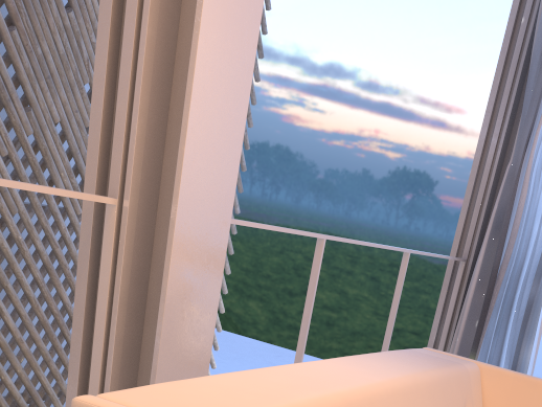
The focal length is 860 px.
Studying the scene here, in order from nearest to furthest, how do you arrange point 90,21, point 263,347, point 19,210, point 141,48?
1. point 141,48
2. point 19,210
3. point 90,21
4. point 263,347

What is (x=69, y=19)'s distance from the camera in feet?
12.5

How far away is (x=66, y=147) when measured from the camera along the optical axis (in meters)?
5.68

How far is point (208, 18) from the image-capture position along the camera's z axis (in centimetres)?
132

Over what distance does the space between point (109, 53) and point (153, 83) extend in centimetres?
7

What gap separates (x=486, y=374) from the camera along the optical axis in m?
1.53

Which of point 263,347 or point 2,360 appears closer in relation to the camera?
point 2,360

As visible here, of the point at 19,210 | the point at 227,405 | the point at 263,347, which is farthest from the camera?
the point at 263,347

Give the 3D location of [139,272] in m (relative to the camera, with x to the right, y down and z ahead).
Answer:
(-0.20, 0.10, 1.39)

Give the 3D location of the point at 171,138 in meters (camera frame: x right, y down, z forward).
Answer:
(-0.14, -0.08, 1.40)

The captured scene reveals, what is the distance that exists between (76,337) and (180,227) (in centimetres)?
24

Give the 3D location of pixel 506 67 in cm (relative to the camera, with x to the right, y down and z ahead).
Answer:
(73, -39, 303)

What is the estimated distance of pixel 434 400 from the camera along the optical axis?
127 centimetres

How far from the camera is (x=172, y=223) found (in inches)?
51.7

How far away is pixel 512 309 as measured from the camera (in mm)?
2942

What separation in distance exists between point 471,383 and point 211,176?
20.7 inches

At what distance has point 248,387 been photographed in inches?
35.8

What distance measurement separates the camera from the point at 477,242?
2.99 m

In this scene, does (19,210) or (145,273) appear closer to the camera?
(145,273)

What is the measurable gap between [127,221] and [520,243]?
188 cm

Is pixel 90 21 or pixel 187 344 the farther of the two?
pixel 90 21

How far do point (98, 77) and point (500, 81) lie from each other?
1.91 meters

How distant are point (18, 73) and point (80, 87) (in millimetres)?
367
